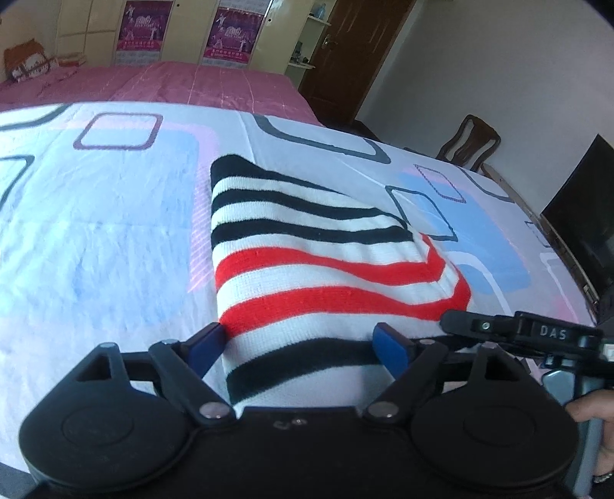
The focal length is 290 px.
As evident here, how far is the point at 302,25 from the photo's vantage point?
5.935 ft

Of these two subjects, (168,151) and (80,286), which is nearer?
(80,286)

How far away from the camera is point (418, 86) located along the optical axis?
2.38 metres

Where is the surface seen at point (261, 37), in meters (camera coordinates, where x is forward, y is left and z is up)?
(1.799, 0.340, 1.838)

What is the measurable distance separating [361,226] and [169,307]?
0.17 meters

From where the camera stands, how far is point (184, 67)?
127.9cm

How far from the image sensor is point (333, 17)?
6.911 ft

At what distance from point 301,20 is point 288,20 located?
0.11 metres

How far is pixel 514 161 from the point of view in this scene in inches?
62.76

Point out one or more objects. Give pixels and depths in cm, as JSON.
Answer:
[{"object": "wooden chair", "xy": [469, 142], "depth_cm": 190.1}, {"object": "pink bedspread", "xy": [153, 82], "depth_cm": 99.5}, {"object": "striped sweater", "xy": [326, 261], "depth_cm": 19.5}, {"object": "patterned bedsheet", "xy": [96, 237], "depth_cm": 18.0}]

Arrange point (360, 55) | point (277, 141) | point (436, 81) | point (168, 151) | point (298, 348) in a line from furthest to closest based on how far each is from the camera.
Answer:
point (360, 55)
point (436, 81)
point (277, 141)
point (168, 151)
point (298, 348)

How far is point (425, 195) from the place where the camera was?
46.1 cm

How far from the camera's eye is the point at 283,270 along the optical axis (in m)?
0.17

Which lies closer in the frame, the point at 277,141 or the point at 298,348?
the point at 298,348

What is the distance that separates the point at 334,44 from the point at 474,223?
2.92 m

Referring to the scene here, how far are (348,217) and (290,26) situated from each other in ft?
8.12

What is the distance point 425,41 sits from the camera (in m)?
2.17

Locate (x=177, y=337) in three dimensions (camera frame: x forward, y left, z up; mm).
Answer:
(159, 77, -47)
